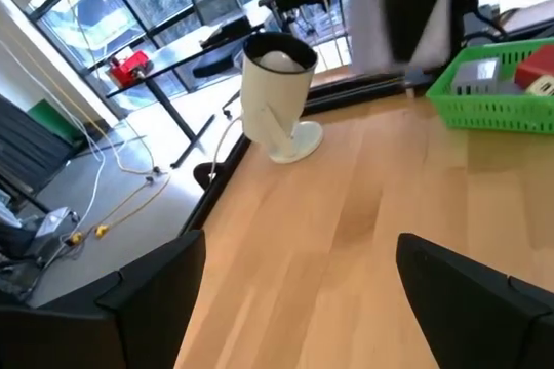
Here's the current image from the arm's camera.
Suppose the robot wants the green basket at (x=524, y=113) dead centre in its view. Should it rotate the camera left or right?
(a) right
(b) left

(a) right

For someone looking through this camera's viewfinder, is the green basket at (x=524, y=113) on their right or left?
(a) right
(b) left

(a) right

